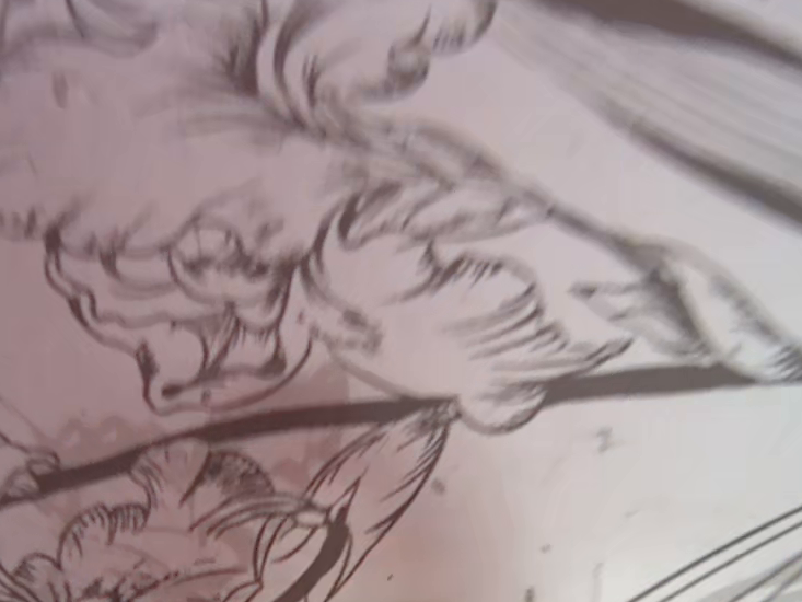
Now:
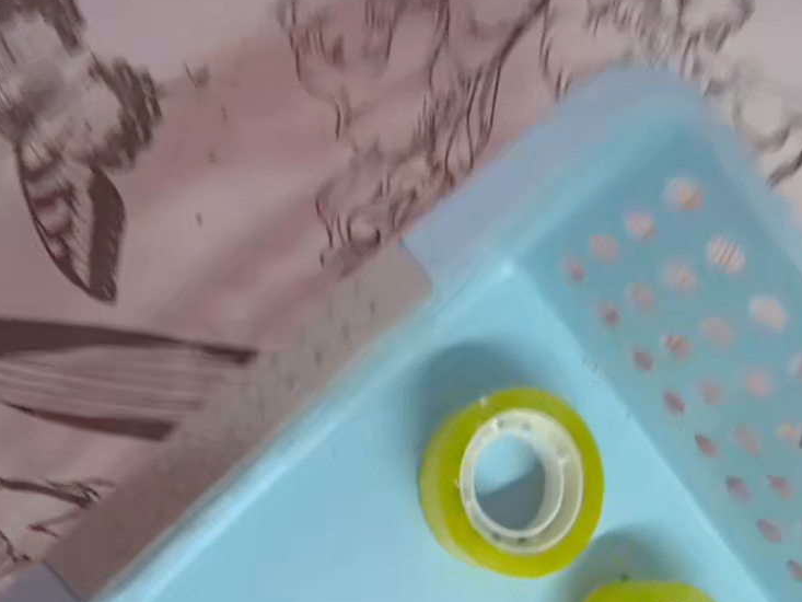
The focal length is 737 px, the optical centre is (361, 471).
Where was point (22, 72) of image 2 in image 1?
out of view
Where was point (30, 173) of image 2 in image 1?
out of view
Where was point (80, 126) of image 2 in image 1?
out of view
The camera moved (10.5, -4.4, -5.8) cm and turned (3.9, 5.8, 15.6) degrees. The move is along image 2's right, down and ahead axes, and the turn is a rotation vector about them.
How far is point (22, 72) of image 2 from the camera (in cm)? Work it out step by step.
Same point in image 1: out of view, so can't triangulate
Estimated depth ≈ 19.9 cm
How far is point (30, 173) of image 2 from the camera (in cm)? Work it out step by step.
Same point in image 1: out of view, so can't triangulate
Estimated depth ≈ 19.9 cm
